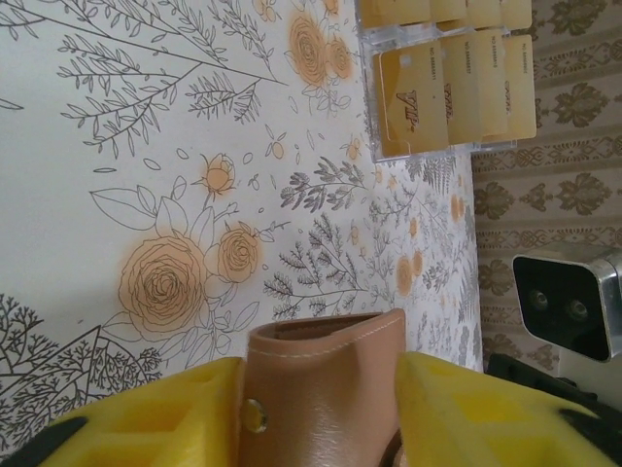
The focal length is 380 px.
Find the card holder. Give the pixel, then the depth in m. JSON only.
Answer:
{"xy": [321, 390], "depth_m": 0.081}

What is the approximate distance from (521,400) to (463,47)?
0.314 metres

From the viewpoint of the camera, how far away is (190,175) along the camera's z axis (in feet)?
0.533

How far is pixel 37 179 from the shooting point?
0.115m

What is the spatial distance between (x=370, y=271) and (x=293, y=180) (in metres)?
0.117

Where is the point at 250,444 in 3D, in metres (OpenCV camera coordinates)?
(-0.014, 0.044, 0.080)

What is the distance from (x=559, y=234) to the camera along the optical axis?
626mm

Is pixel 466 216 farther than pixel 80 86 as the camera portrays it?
Yes

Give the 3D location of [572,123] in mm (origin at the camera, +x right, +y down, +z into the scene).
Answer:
(413, -177, 598)

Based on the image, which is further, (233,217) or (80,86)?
(233,217)

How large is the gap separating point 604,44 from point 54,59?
0.724 m

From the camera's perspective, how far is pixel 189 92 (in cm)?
16.3

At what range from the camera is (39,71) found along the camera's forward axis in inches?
4.58

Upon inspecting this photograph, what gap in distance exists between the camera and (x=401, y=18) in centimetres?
29.7

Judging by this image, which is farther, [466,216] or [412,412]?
[466,216]

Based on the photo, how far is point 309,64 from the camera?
241 mm

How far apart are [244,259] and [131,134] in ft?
0.251

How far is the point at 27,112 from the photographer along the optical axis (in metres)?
0.114
